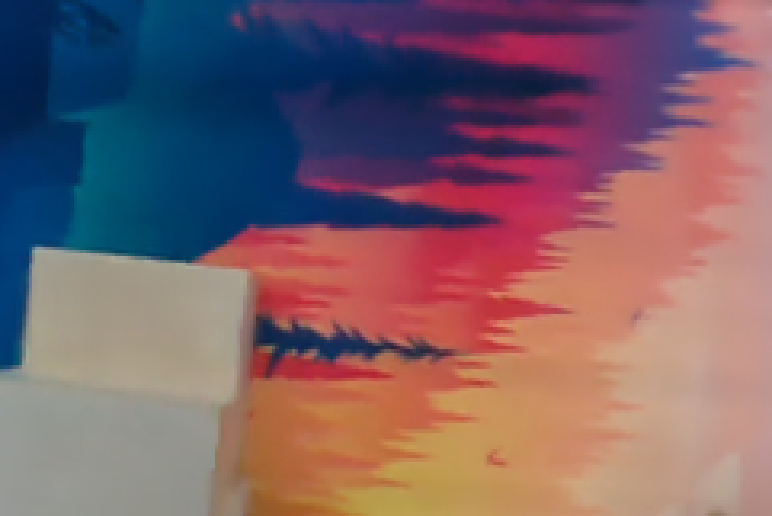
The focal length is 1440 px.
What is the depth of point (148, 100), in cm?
44.7
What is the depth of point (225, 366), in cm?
39.2
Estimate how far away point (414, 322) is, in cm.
44.7
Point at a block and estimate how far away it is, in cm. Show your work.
Pixel: (132, 322)
Edges: (26, 312), (252, 337)
Apparent size = √((252 - 26)² + (337 - 312)²) = 227 px
Actual size ≈ 6.2 cm
Depth = focal length × actual size / apparent size = 1440 × 6.2 / 227 = 39.3 cm
